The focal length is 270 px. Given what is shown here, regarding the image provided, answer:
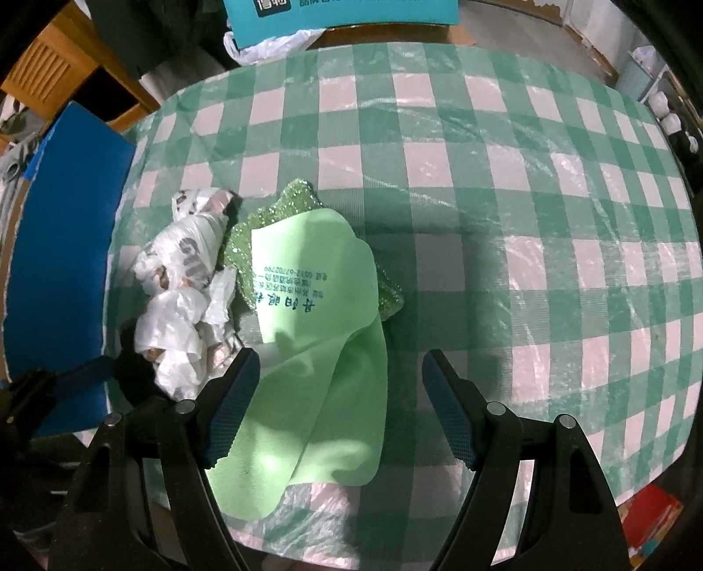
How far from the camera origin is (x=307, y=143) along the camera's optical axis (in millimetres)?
178

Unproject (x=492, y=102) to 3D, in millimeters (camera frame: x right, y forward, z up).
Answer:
(120, 153, 143)

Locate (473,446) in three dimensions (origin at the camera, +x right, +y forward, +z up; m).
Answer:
(0.038, 0.060, -0.046)

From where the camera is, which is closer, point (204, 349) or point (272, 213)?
point (204, 349)

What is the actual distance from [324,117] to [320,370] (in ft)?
0.575

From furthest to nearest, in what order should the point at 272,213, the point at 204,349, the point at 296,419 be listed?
the point at 272,213
the point at 204,349
the point at 296,419

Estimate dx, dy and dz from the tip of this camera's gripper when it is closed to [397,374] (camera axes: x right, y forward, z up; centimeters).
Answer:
(3.2, 1.7, -1.5)

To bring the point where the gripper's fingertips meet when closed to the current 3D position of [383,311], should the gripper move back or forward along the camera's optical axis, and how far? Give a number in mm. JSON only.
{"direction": "forward", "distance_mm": 21}

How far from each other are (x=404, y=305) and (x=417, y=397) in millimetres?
54

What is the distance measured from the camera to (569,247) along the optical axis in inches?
5.38

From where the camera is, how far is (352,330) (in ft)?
0.437

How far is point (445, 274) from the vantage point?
0.153 m

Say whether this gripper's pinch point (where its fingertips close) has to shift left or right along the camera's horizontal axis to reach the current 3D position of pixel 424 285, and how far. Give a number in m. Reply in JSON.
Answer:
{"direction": "right", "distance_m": 0.048}

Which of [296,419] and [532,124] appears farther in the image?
[532,124]

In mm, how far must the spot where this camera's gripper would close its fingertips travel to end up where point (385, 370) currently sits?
24

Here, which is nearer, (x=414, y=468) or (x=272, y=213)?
(x=414, y=468)

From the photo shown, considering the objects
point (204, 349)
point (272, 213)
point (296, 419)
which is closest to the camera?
point (296, 419)

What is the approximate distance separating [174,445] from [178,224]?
0.124m

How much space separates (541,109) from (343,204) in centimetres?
19.3

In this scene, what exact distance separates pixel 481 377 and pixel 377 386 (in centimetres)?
6.4

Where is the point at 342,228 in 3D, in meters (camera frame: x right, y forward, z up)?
(0.001, 0.151, 0.031)

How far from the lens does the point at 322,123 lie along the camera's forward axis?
177 mm

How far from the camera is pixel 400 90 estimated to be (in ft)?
0.548

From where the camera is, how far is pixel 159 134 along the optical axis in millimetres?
193

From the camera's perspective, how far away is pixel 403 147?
16.6 centimetres

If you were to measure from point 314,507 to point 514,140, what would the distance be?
0.286 meters

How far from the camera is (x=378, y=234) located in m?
0.163
